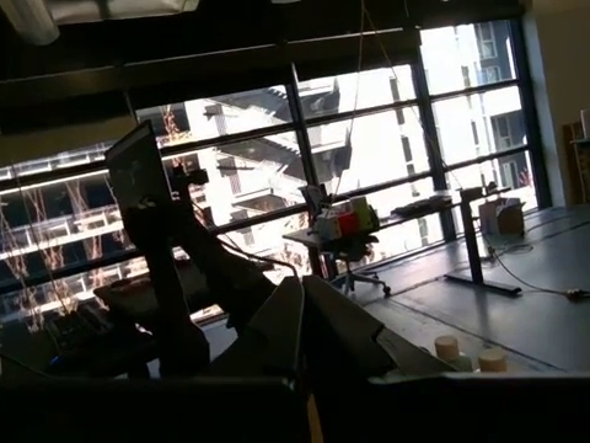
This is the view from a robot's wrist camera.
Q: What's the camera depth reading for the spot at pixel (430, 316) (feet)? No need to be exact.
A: About 10ft from the camera.
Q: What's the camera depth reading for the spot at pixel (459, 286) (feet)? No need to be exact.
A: About 11ft from the camera.
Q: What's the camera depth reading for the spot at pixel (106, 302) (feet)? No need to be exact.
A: About 4ft from the camera.
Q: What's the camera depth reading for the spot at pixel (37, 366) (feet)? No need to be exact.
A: About 3ft from the camera.
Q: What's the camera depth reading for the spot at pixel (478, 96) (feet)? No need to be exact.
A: About 16ft from the camera.
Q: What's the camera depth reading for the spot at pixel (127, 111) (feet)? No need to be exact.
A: About 11ft from the camera.
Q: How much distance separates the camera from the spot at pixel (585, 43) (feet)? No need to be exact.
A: It's about 15ft away.
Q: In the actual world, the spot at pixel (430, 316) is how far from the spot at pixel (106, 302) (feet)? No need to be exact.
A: Somewhere around 8ft.
